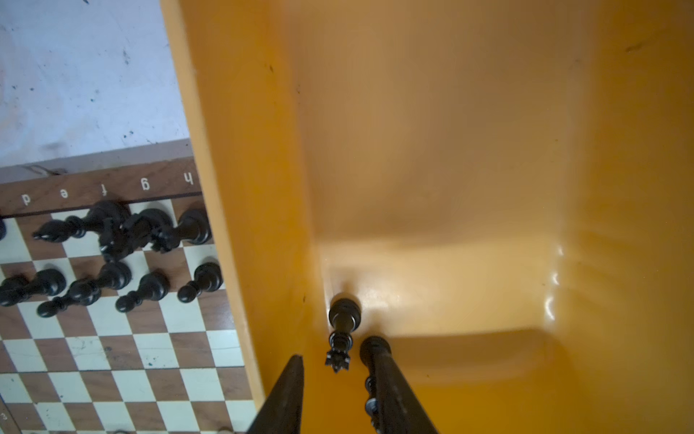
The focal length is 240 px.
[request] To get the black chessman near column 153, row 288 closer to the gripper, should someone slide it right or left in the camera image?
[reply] right
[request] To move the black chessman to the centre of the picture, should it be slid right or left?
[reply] right
